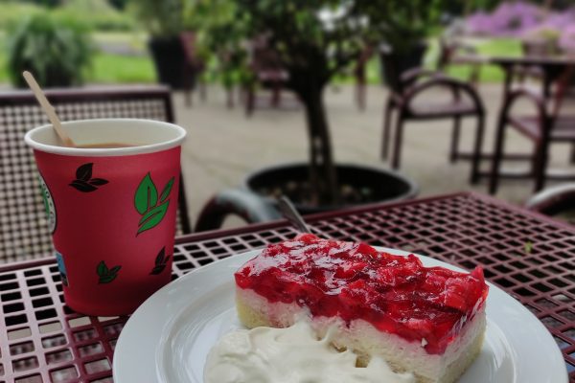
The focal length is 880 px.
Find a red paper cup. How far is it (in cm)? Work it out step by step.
Location: (111, 209)
Edges: (109, 119), (113, 314)
Size in the image = √((113 - 109)² + (314 - 119)²) = 195 px
Real size ≈ 8.9 cm
Distance = focal length × real size / size in the image = 880 × 8.9 / 195 = 40.2 cm
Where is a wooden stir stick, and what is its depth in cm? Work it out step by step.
Location: (48, 109)
Edges: (24, 71), (71, 146)
Size in the image = √((71 - 24)² + (146 - 71)²) = 89 px
Real size ≈ 4.1 cm
Distance = focal length × real size / size in the image = 880 × 4.1 / 89 = 40.5 cm
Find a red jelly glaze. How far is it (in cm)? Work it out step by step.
Location: (367, 287)
Edges: (246, 262), (478, 308)
Size in the image = √((478 - 246)² + (308 - 262)²) = 237 px
Real size ≈ 10.3 cm
Distance = focal length × real size / size in the image = 880 × 10.3 / 237 = 38.2 cm
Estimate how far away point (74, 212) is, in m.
0.39
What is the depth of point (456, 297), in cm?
37.0
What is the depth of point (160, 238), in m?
0.41
